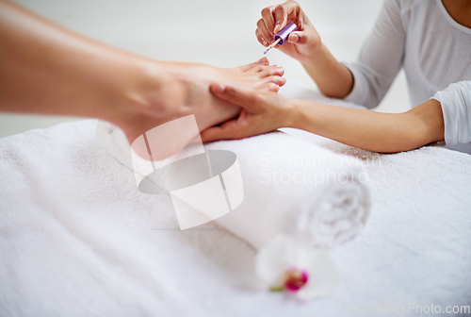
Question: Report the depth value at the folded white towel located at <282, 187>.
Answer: Approximately 59 cm

